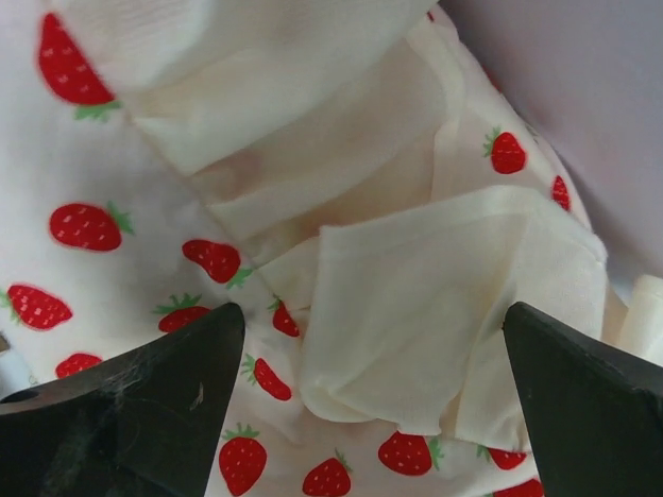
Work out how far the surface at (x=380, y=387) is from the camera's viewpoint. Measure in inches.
~5.8 in
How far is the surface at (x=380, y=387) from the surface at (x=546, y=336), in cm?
~5.8 cm
